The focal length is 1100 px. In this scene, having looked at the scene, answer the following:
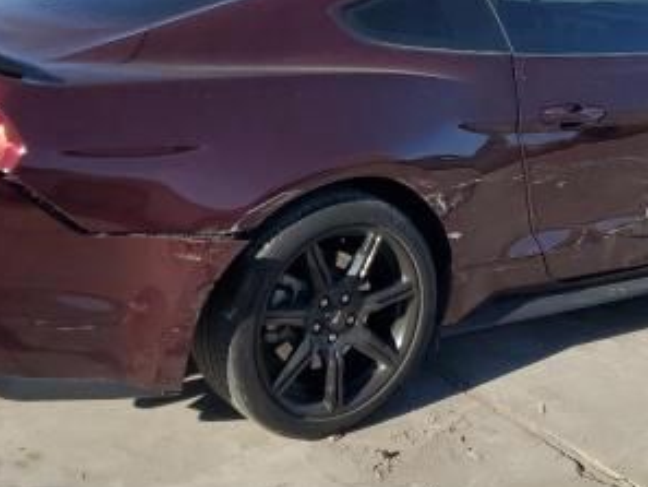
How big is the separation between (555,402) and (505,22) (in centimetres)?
128

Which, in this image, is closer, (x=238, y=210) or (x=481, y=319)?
(x=238, y=210)

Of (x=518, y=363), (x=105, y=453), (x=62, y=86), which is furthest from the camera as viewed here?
(x=518, y=363)

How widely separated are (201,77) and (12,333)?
0.82m

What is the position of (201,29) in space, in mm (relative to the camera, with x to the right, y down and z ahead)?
(-343, -601, 3075)

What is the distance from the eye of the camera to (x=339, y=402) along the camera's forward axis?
11.2 ft

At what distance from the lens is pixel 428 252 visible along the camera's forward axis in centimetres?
340

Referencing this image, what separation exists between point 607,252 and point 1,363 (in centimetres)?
210

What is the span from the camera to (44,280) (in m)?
2.82

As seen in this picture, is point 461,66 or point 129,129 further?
point 461,66

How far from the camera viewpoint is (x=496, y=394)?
3.76m

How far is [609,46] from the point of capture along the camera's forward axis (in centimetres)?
385

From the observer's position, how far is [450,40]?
3.45 m

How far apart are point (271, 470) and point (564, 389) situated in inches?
44.8

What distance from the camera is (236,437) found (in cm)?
341

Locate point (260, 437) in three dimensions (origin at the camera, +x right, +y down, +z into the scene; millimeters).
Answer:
(-192, 591, 3423)

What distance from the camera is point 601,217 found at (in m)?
3.79

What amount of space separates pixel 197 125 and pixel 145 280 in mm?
431

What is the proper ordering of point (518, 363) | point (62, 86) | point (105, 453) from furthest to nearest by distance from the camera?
point (518, 363) > point (105, 453) > point (62, 86)

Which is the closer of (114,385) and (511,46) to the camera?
(114,385)

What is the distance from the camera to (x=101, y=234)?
283 cm

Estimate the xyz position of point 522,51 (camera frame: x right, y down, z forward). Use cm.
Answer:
(66, -63, 358)

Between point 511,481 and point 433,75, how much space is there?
1.23 metres
